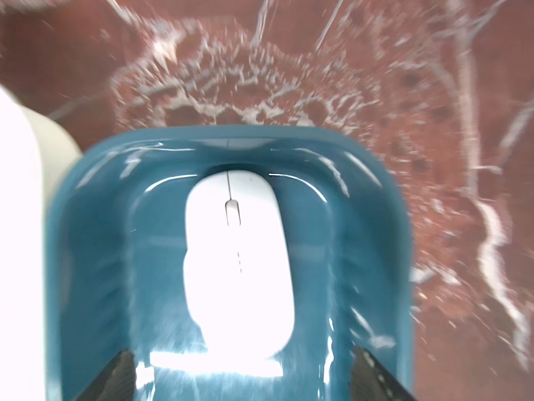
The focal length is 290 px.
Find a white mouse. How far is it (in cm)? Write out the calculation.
Location: (235, 263)
Edges: (184, 272), (288, 259)
Apparent size = √((288 - 184)² + (272 - 259)²) = 105 px
Physical size ≈ 6.2 cm
Depth = focal length × physical size / apparent size = 290 × 6.2 / 105 = 17.1 cm
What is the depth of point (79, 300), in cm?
14.6
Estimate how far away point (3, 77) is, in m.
0.188
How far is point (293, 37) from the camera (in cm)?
18.9
